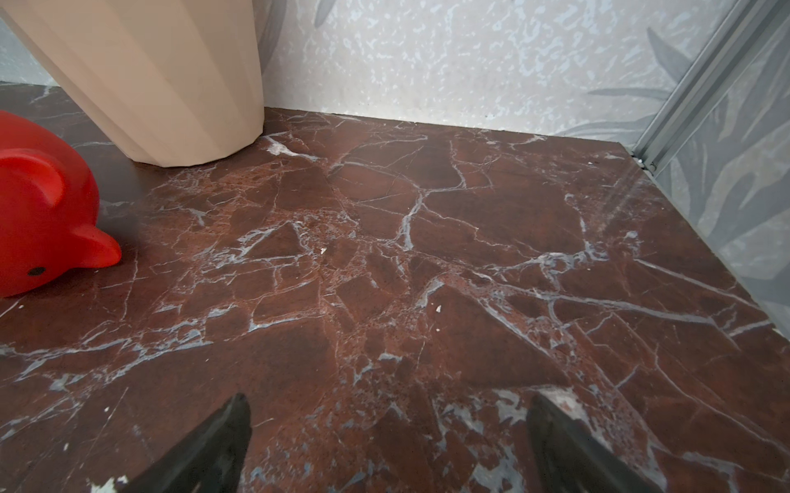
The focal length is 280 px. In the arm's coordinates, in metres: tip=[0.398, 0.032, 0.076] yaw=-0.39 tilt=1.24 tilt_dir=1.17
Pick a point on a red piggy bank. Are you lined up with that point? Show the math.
Red piggy bank: pixel (59, 170)
Going straight down, the gripper lands at: (382, 452)
Offset right in the image ≈ -0.196 m
Offset up in the image ≈ 0.114 m
Image right, in the arm's axes = (cos(yaw), sin(yaw)) = (cos(-0.39), sin(-0.39)) = (0.925, -0.380)
Image up, in the arm's axes = (-sin(yaw), cos(yaw)) = (0.380, 0.925)
Move = offset right × image right + offset up × image up = -0.196 × (0.925, -0.380) + 0.114 × (0.380, 0.925) = (-0.138, 0.180) m
Goal = tip + move = (0.398, 0.032) + (-0.138, 0.180) = (0.260, 0.212) m
Length of the move = √((-0.138)² + 0.180²) = 0.227 m
Lined up (within 0.02 m)? 0.227 ≥ 0.02, so no
